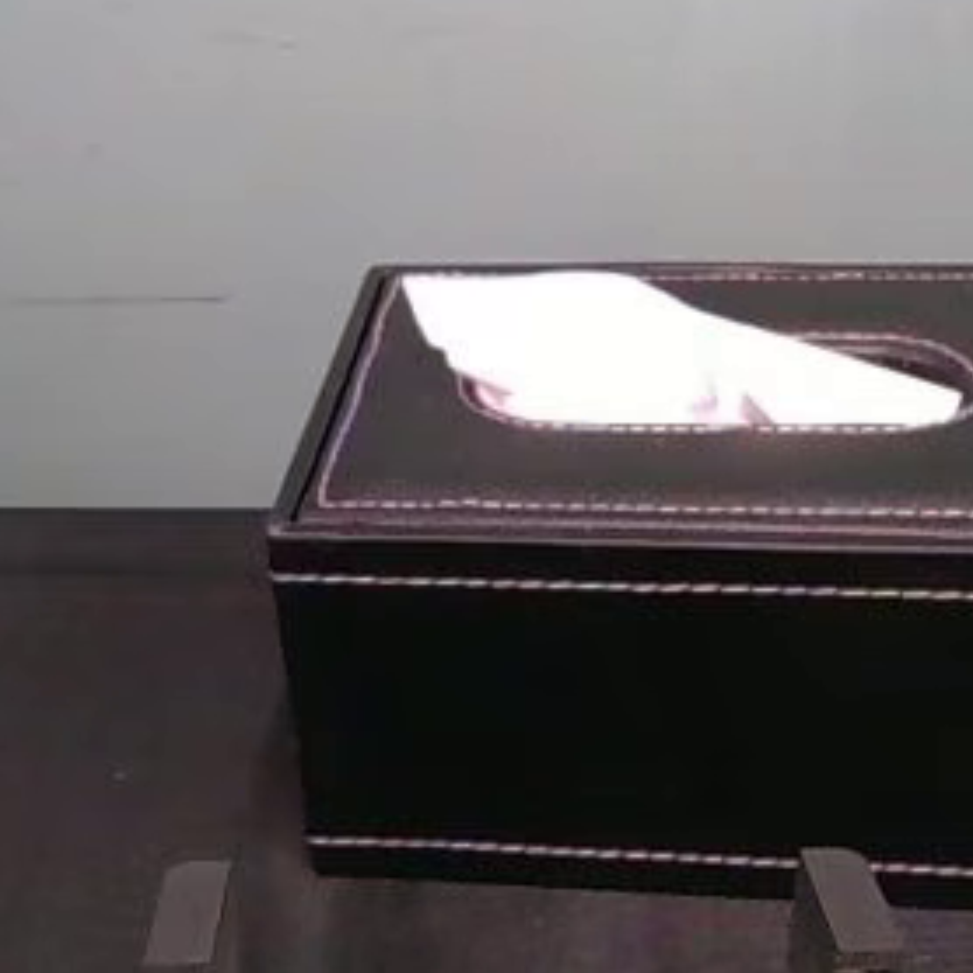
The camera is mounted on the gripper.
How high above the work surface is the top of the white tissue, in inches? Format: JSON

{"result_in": 4.5}

